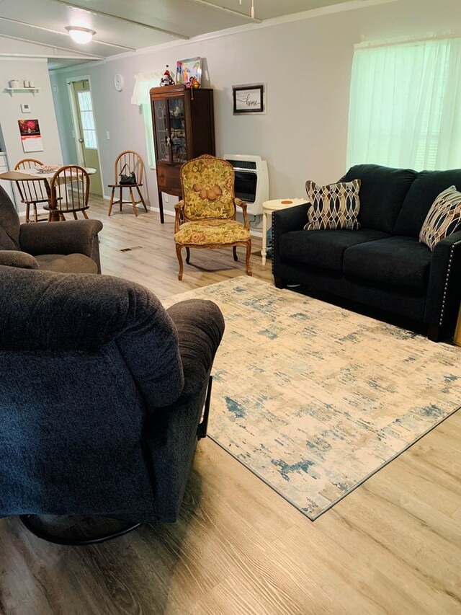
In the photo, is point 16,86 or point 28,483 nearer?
point 28,483

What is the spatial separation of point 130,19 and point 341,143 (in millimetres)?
2575

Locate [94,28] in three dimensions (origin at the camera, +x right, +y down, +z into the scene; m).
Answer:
(-1.56, -3.18, 5.27)

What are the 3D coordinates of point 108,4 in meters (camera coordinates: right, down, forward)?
(-1.13, -2.80, 4.28)

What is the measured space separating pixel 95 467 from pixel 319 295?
8.73ft

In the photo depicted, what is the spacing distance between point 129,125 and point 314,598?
6.84 metres

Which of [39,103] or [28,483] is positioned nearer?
[28,483]

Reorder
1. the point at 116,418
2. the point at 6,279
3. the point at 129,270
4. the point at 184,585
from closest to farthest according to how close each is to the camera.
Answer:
1. the point at 6,279
2. the point at 116,418
3. the point at 184,585
4. the point at 129,270

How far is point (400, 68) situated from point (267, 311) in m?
2.13

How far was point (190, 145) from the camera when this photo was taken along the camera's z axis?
5352 millimetres

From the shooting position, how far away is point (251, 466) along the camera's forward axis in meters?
1.83

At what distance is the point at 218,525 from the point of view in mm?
1563

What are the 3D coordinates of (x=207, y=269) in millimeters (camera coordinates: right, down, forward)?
(-211, -355, 4293)

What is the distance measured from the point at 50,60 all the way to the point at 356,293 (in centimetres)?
664

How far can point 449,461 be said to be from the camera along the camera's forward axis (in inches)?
71.7

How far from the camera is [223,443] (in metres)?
1.96

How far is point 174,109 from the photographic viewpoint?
543 cm

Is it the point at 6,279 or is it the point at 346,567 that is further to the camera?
the point at 346,567

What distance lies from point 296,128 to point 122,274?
2.19 metres

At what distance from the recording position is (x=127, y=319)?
0.93m

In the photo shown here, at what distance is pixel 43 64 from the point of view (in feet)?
22.6

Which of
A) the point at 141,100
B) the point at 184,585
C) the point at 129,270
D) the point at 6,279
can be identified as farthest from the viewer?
the point at 141,100

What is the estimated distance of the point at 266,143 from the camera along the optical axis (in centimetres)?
486
